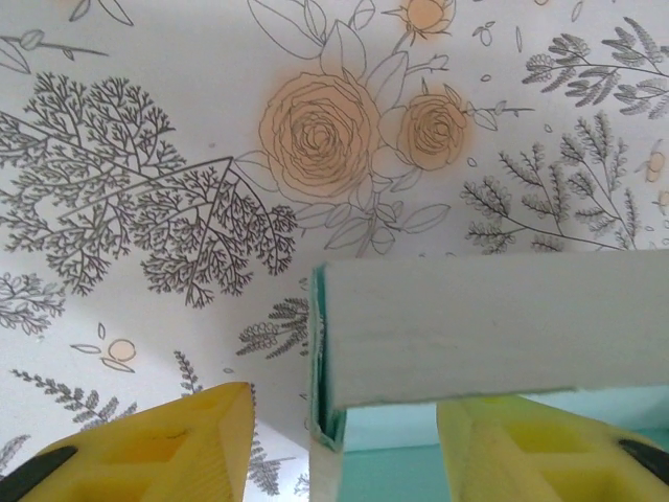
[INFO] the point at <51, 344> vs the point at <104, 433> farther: the point at <51, 344>
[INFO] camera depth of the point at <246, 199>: 13 centimeters
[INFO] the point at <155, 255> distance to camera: 12 centimeters
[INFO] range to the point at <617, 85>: 17 centimeters
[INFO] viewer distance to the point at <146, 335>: 13 centimeters
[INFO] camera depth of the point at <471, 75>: 14 centimeters
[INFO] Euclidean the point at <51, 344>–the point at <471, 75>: 16 centimeters
